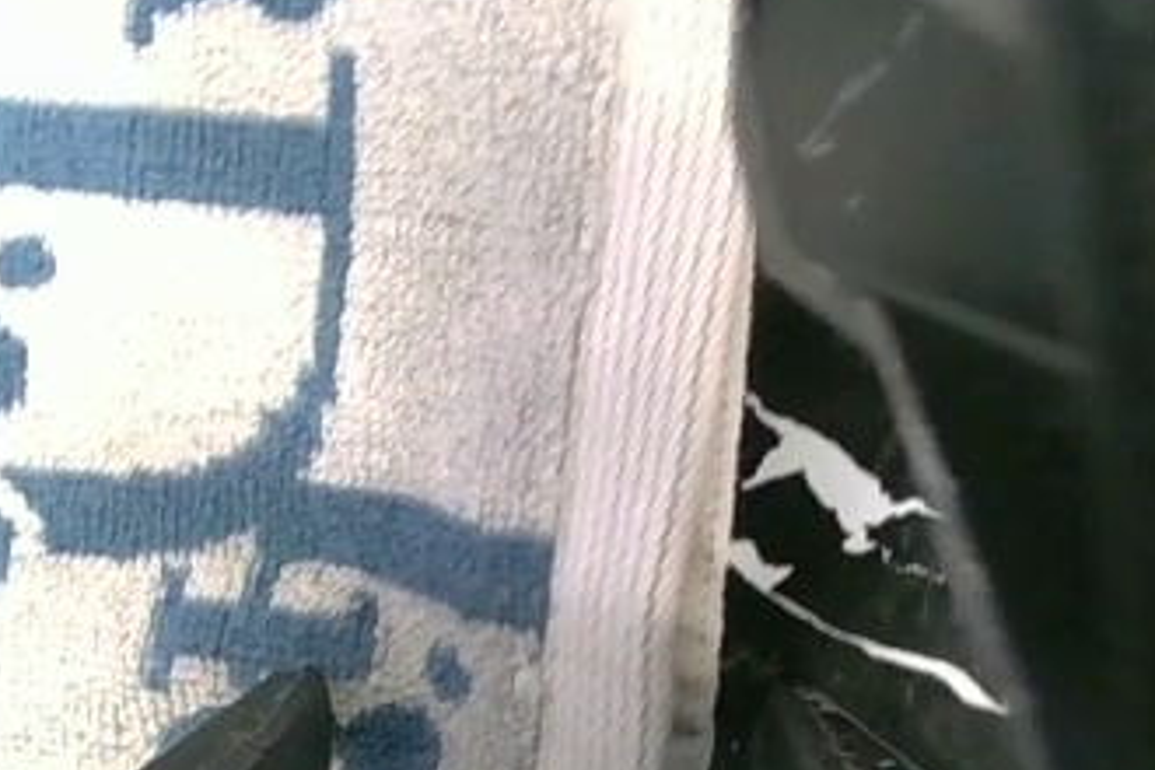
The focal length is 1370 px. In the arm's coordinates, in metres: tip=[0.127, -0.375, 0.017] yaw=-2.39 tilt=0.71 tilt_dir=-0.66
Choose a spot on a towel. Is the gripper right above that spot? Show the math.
Towel: at (75, 253)
Where the gripper would land: (547, 725)
Offset right in the picture: about -0.052 m
Offset up in the picture: about 0.050 m
Picture right, in the arm's axes = (cos(yaw), sin(yaw)) = (cos(-2.39), sin(-2.39)) = (-0.731, -0.683)
Picture up, in the arm's axes = (-sin(yaw), cos(yaw)) = (0.683, -0.731)
Move = offset right * picture right + offset up * picture up = -0.052 * (-0.731, -0.683) + 0.050 * (0.683, -0.731) = (0.072, -0.001) m
Target = tip + move = (0.127, -0.375) + (0.072, -0.001) = (0.199, -0.376) m
Length of the move = sqrt(0.072^2 + (-0.001)^2) = 0.072 m
Lined up (within 0.02 m)? 0.072 >= 0.02, so no
